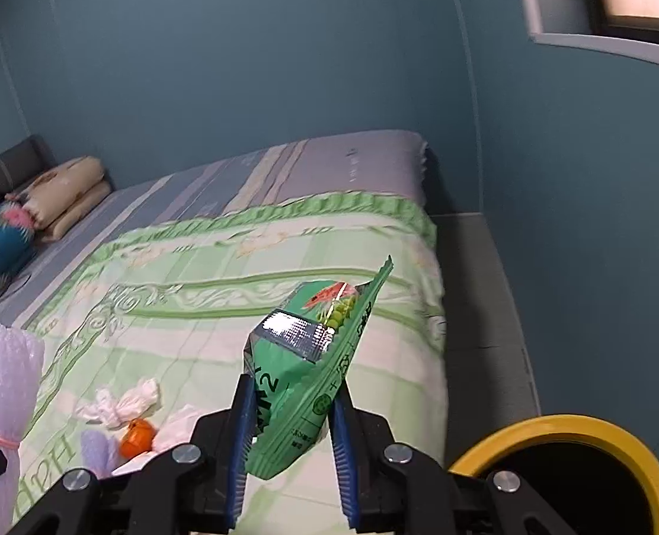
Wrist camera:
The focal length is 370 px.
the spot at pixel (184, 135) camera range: 1.727 metres.
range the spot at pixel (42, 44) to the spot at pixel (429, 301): 2.539 metres.
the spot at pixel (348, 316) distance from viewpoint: 0.113 metres.
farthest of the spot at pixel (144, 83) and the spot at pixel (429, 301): The spot at pixel (144, 83).
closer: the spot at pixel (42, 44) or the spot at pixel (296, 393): The spot at pixel (296, 393).
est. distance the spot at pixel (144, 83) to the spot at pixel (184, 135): 0.378 metres.
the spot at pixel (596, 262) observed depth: 0.523 metres.
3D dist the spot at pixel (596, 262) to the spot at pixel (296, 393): 0.646 metres.
